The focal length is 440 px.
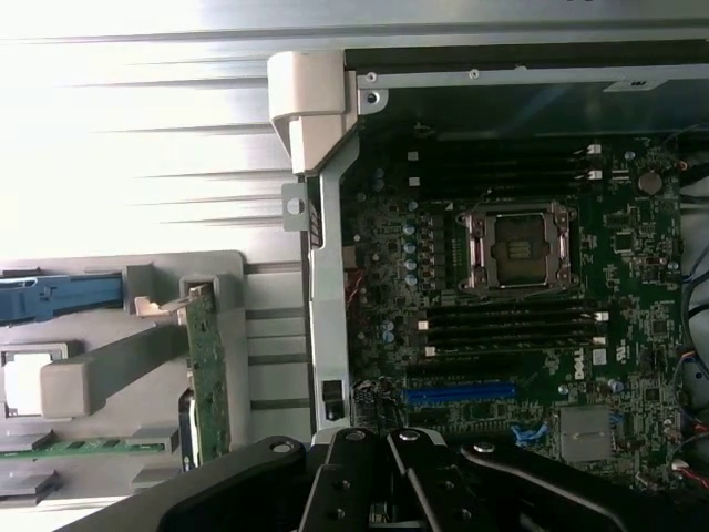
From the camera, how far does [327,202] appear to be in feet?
0.73

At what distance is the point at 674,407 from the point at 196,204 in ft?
1.47

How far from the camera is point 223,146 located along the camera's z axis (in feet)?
1.22

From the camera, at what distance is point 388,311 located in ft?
1.19

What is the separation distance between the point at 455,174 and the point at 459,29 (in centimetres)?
13.0

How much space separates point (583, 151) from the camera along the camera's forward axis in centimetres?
35.2

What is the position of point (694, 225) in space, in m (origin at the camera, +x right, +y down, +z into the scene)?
(0.298, -0.040, 0.378)

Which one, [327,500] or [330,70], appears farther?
[330,70]

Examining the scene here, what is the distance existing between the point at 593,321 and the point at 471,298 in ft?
0.34

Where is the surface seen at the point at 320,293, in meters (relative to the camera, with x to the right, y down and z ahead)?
(-0.016, 0.011, 0.213)

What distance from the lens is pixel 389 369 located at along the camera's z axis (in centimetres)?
36.4

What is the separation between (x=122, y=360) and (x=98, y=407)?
0.04 metres

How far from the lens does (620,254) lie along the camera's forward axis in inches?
14.44

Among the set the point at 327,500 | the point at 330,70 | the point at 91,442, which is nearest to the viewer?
the point at 327,500

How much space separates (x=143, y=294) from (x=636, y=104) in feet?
1.26

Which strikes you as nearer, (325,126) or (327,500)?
(327,500)

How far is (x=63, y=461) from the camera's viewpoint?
0.37 metres

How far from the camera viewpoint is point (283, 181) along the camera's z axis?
37.5cm

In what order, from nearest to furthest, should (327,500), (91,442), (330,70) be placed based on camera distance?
(327,500) → (330,70) → (91,442)

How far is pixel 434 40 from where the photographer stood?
0.37 metres

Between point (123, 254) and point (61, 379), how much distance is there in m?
0.16

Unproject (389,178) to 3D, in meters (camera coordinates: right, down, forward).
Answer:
(0.029, -0.075, 0.355)

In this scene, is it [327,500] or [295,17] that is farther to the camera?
[295,17]
